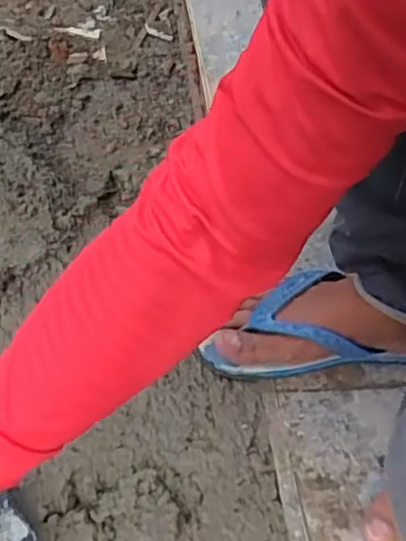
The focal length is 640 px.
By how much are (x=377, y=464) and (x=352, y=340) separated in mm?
108

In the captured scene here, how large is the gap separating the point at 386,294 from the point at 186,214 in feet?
0.945

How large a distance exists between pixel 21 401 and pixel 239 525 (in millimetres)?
251

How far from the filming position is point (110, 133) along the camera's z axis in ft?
2.989

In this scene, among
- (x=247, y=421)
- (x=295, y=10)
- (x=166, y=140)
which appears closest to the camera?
(x=295, y=10)

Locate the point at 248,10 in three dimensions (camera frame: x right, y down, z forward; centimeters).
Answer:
(8.0, -45.6, 107.1)

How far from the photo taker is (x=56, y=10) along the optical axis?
1121 millimetres

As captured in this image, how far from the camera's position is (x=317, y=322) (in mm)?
644

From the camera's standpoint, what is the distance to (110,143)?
90.1cm

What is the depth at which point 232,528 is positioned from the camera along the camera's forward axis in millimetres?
558

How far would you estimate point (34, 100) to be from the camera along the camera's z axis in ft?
3.023

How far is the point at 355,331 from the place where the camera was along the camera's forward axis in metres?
0.624

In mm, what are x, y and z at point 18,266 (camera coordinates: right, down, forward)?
(-198, -5, 682)

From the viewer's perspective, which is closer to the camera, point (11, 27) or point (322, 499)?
point (322, 499)

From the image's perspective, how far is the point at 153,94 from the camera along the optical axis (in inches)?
39.03

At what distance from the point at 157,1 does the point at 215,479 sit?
91.1cm

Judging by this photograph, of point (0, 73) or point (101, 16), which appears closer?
point (0, 73)

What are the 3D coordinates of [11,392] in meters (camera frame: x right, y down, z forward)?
(-0.117, 0.073, 0.398)

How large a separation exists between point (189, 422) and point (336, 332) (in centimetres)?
16.0

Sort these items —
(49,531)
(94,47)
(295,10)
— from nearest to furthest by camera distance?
(295,10), (49,531), (94,47)

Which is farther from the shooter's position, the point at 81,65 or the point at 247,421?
the point at 81,65

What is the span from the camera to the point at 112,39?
1076mm

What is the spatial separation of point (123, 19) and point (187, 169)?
88.0cm
